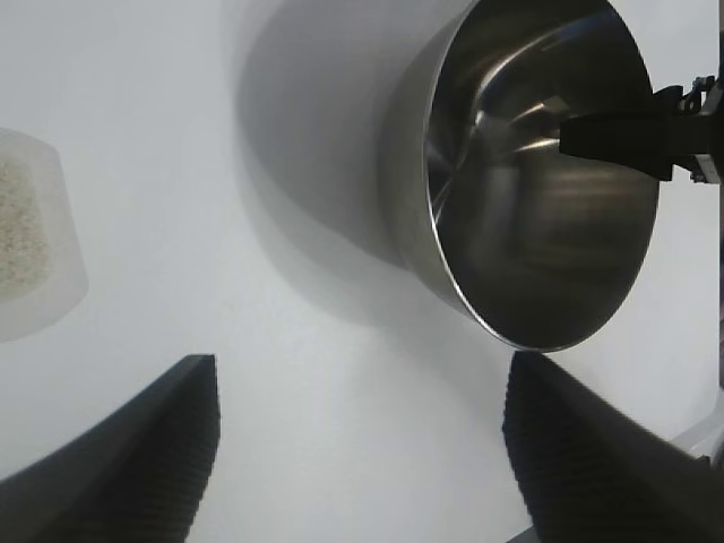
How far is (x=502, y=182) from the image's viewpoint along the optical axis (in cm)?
37.4

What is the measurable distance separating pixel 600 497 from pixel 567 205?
0.987 ft

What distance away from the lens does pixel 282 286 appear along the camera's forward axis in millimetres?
330

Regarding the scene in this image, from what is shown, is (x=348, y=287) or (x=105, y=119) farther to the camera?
(x=348, y=287)

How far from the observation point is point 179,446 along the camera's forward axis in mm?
99

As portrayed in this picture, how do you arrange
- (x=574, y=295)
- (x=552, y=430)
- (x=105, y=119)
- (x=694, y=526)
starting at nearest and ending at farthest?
(x=694, y=526), (x=552, y=430), (x=105, y=119), (x=574, y=295)

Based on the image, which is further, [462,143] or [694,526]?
[462,143]

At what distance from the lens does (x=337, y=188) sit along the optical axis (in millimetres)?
343

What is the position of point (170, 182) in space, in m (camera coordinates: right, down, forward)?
(-0.100, -0.038, 0.285)

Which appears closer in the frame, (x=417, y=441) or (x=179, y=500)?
(x=179, y=500)

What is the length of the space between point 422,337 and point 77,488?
13.37 inches

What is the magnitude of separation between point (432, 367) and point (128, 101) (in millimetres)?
259

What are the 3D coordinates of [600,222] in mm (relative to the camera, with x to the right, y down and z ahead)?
(136, -23, 354)

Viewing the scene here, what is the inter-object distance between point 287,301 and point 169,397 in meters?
0.236

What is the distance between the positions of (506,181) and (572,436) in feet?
0.977

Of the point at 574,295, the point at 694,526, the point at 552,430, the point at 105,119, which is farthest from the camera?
the point at 574,295

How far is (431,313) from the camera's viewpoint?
1.322 feet

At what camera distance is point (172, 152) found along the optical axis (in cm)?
28.3

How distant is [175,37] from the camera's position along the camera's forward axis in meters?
0.277

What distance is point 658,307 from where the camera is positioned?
0.607 meters

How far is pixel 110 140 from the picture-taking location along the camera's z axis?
0.267 metres

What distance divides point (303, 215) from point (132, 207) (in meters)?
0.092

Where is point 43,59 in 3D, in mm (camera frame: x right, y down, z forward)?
(-143, -87, 253)
